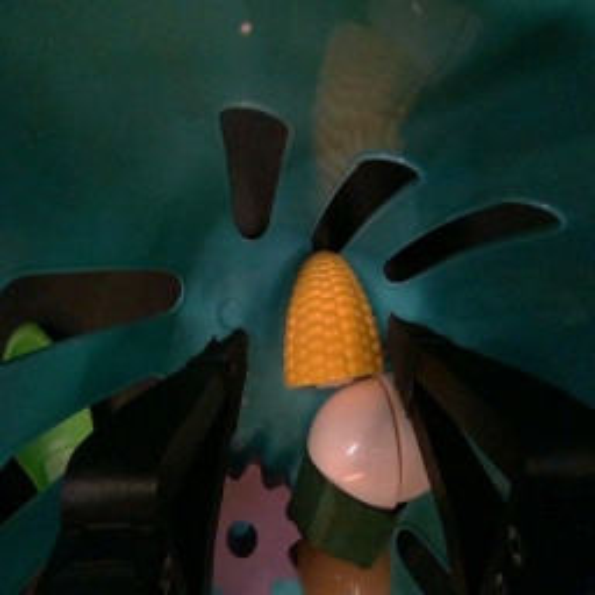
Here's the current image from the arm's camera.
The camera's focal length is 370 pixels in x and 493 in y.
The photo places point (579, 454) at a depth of 0.070 meters.
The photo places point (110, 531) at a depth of 0.070 meters.
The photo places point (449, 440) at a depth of 0.114 meters.
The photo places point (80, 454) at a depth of 0.073 meters.
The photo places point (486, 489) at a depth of 0.105 meters.
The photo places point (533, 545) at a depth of 0.069 meters.
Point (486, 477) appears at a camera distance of 0.107 meters.
